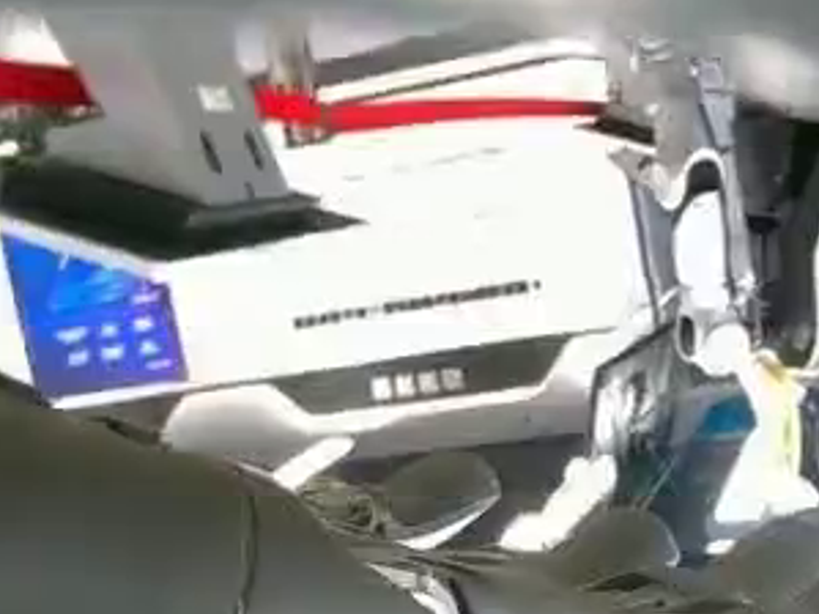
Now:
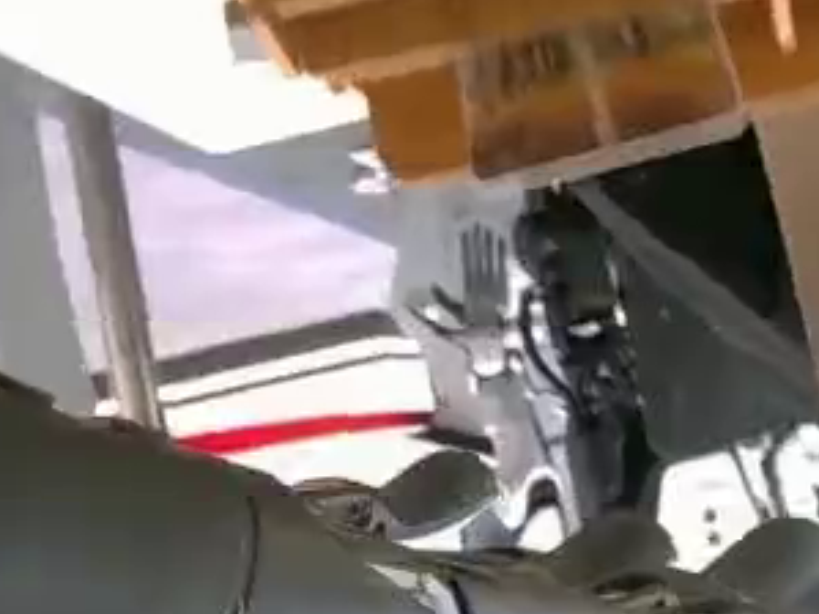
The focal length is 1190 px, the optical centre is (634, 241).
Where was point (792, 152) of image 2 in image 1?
out of view
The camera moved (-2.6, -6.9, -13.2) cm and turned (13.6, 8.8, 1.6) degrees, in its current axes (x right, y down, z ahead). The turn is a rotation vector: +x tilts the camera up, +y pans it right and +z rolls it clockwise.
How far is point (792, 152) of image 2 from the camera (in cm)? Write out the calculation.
Same point in image 1: out of view, so can't triangulate
Depth ≈ 45.8 cm
